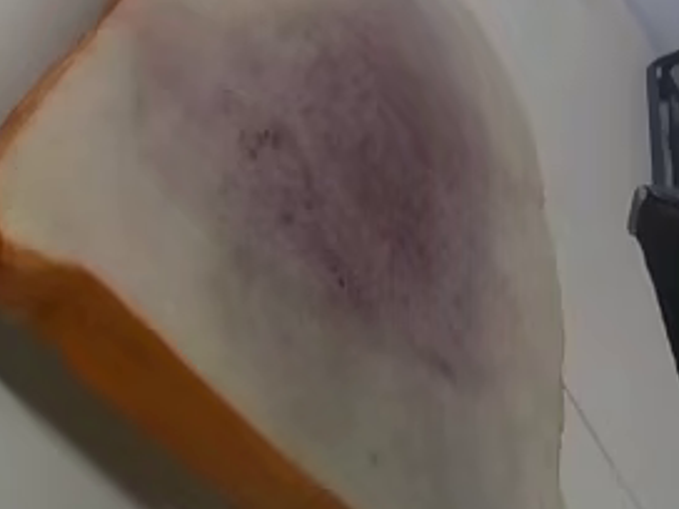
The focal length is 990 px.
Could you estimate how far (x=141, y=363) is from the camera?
0.305 ft

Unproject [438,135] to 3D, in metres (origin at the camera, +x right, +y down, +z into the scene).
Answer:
(0.016, -0.020, 0.168)

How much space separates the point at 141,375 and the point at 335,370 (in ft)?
0.087

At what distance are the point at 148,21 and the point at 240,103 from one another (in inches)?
0.59

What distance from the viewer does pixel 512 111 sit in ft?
0.701

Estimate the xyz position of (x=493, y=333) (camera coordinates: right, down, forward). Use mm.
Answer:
(23, 12, 156)

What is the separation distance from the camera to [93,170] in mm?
90

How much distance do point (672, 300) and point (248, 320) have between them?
40 millimetres

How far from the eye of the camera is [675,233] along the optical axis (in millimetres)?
97

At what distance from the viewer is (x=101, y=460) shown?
10.9 cm

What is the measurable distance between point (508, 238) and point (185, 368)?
0.313ft

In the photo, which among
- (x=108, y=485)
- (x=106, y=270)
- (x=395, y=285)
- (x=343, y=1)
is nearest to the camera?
(x=106, y=270)

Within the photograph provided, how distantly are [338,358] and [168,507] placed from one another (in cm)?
2.6

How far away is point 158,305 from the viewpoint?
0.299 ft

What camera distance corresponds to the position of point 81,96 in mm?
93

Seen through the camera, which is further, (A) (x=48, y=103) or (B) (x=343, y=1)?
(B) (x=343, y=1)

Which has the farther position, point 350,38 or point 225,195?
point 350,38

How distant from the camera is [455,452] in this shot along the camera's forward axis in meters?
0.132

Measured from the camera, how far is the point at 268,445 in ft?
0.330

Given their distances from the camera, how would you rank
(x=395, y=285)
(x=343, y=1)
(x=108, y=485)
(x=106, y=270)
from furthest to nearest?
(x=343, y=1) > (x=395, y=285) > (x=108, y=485) > (x=106, y=270)

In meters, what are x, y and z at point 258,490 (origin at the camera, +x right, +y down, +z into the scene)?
(-0.009, 0.024, 0.106)

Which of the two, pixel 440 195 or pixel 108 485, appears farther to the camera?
pixel 440 195
